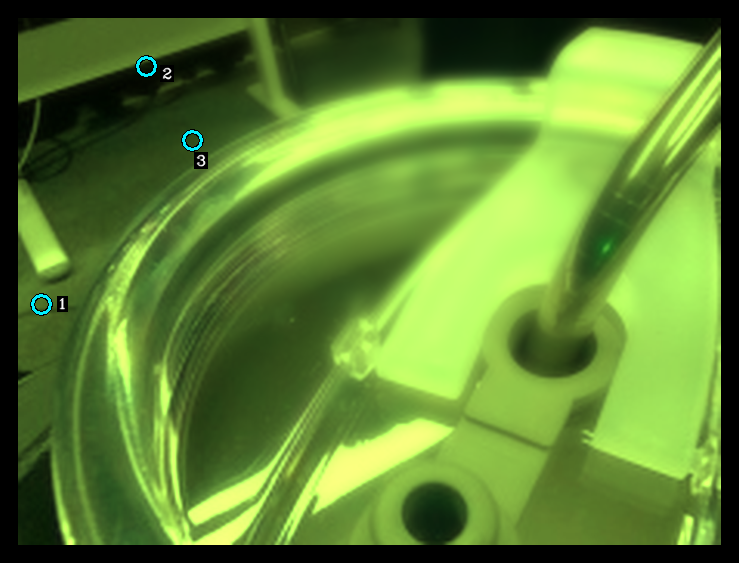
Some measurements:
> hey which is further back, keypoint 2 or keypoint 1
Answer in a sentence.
Out of keypoint 2 and keypoint 1, the one further from the camera is keypoint 2.
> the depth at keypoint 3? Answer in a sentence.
Looking through the camera, keypoint 3 is about 2.00 m away.
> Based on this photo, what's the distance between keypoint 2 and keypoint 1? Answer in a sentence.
Keypoint 2 and keypoint 1 are 0.97 m apart.
